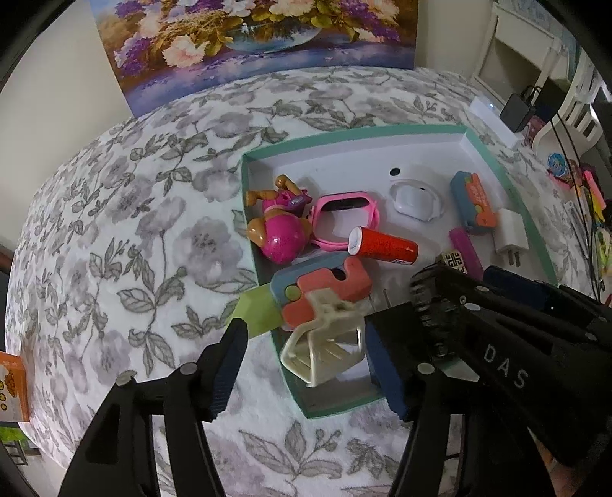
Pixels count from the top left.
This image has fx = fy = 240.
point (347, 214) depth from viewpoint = 8.2 in.
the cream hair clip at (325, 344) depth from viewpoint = 5.0 in.
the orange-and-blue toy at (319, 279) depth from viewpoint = 6.2 in.
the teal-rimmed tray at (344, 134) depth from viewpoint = 8.5 in.
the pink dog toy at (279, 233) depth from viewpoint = 6.4 in.
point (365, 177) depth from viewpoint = 8.7 in.
